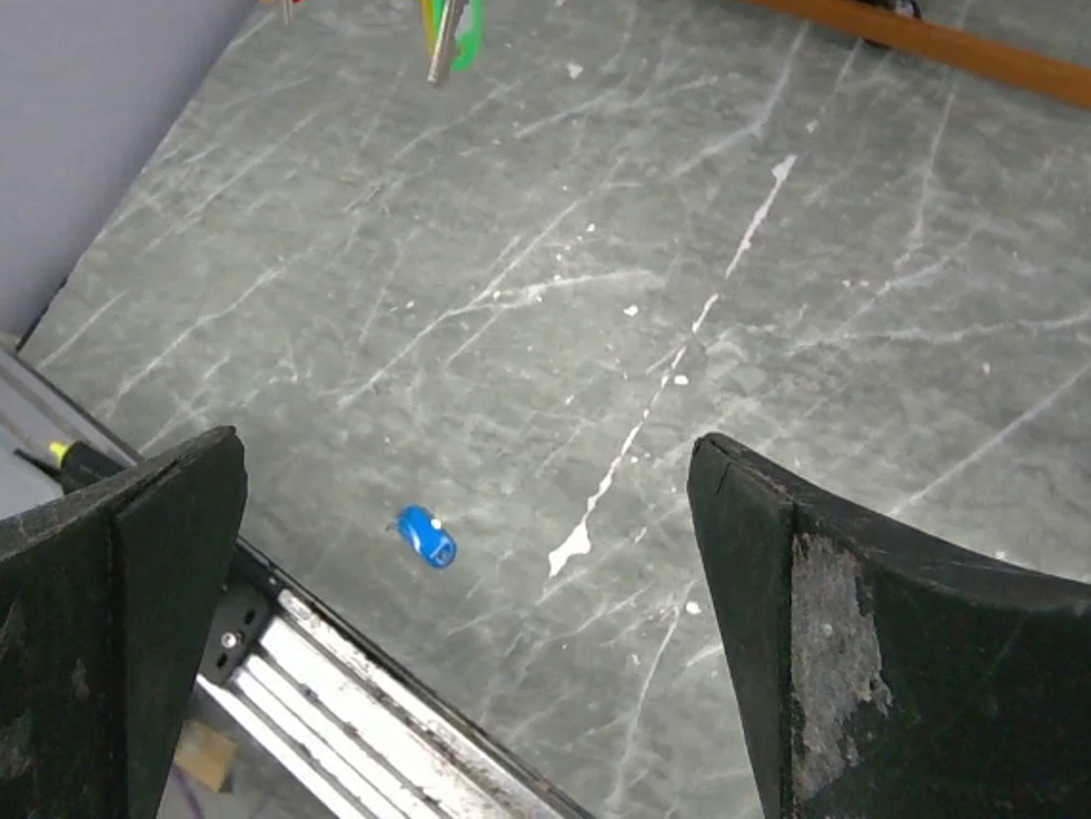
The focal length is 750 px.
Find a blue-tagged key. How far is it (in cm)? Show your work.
Position in the image: (418, 527)
Opposite edges: (403, 510), (451, 562)
Span in the image = sqrt((451 - 403)^2 + (562 - 510)^2) = 71 px
Real span ≈ 4.8 cm
Distance from the camera = focal length * real span / span in the image = 750 * 4.8 / 71 = 50.7 cm
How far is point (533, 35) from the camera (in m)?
0.60
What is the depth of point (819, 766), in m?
0.09
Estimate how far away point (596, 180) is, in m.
0.55
